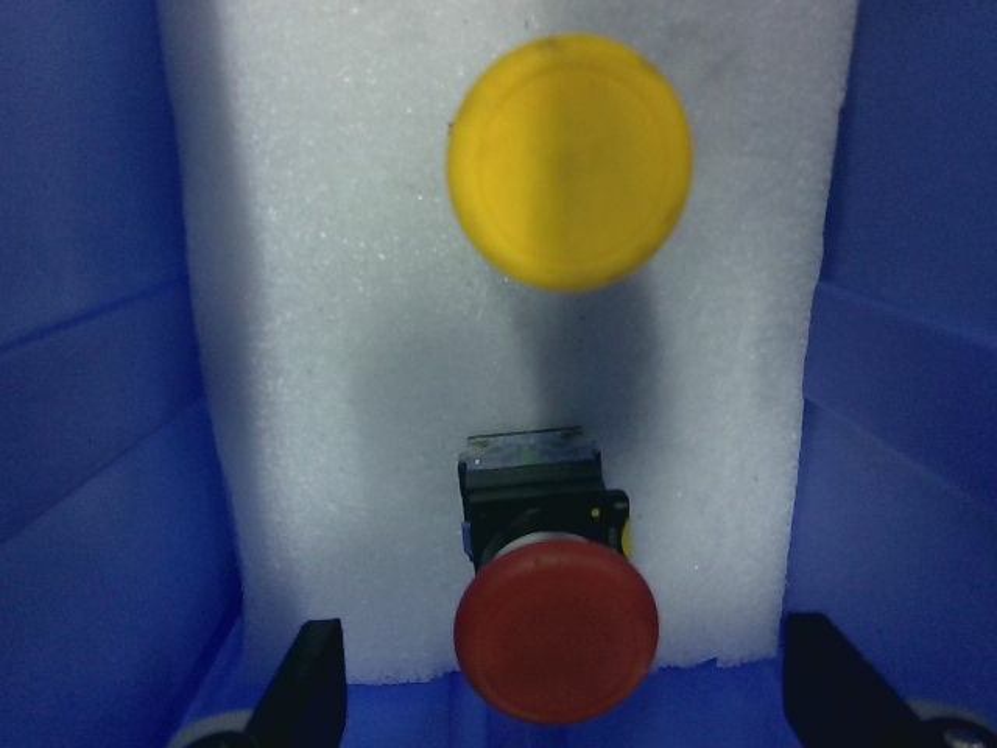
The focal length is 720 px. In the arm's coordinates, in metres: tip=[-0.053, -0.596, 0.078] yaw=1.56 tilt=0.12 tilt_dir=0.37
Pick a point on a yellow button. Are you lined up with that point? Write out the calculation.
Yellow button: at (569, 161)
Spot straight below the gripper: (558, 635)
Error right in the picture ≈ -0.001 m
Error up in the picture ≈ 0.099 m
Picture right, in the arm's axes = (cos(yaw), sin(yaw)) = (cos(1.56), sin(1.56)) = (0.011, 1.000)
Picture up, in the arm's axes = (-sin(yaw), cos(yaw)) = (-1.000, 0.011)
Move = error right × picture right + error up × picture up = -0.001 × (0.011, 1.000) + 0.099 × (-1.000, 0.011) = (-0.099, 0.000) m
Goal = tip + move = (-0.053, -0.596) + (-0.099, 0.000) = (-0.152, -0.596) m
Length of the move = √((-0.099)² + 0.000²) = 0.099 m
Lined up (within 0.02 m)? 0.099 ≥ 0.02, so no
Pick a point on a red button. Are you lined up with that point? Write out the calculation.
Red button: at (556, 628)
Spot straight below the gripper: (558, 635)
Error right in the picture ≈ -0.003 m
Error up in the picture ≈ 0.018 m
Picture right, in the arm's axes = (cos(yaw), sin(yaw)) = (cos(1.56), sin(1.56)) = (0.011, 1.000)
Picture up, in the arm's axes = (-sin(yaw), cos(yaw)) = (-1.000, 0.011)
Move = error right × picture right + error up × picture up = -0.003 × (0.011, 1.000) + 0.018 × (-1.000, 0.011) = (-0.018, -0.003) m
Goal = tip + move = (-0.053, -0.596) + (-0.018, -0.003) = (-0.071, -0.599) m
Length of the move = √((-0.018)² + (-0.003)²) = 0.018 m
Lined up (within 0.02 m)? 0.018 < 0.02, so yes
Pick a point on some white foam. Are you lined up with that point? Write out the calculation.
White foam: at (313, 391)
Spot straight below the gripper: (558, 635)
Error right in the picture ≈ -0.060 m
Error up in the picture ≈ 0.045 m
Picture right, in the arm's axes = (cos(yaw), sin(yaw)) = (cos(1.56), sin(1.56)) = (0.011, 1.000)
Picture up, in the arm's axes = (-sin(yaw), cos(yaw)) = (-1.000, 0.011)
Move = error right × picture right + error up × picture up = -0.060 × (0.011, 1.000) + 0.045 × (-1.000, 0.011) = (-0.046, -0.060) m
Goal = tip + move = (-0.053, -0.596) + (-0.046, -0.060) = (-0.099, -0.656) m
Length of the move = √((-0.046)² + (-0.060)²) = 0.076 m
Lined up (within 0.02 m)? 0.076 ≥ 0.02, so no
